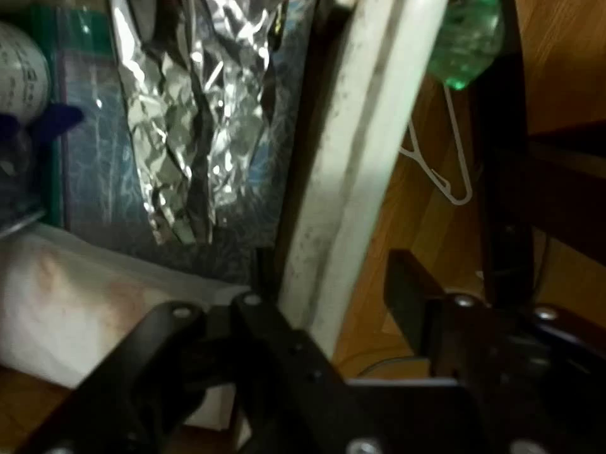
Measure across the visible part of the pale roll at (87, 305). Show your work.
Physical size: about 7.7 cm
Edges: (63, 386), (105, 249)
Size in the image = sqrt((105 - 63)^2 + (386 - 249)^2) = 143 px
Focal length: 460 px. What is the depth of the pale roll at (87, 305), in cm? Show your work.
Depth = focal length * physical size / size in the image = 460 * 7.7 / 143 = 24.8 cm
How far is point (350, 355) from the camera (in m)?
1.04
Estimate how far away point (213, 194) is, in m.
0.23
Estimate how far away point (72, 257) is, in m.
0.24
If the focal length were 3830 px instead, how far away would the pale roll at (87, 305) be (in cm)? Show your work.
Depth = focal length * physical size / size in the image = 3830 * 7.7 / 143 = 206.2 cm
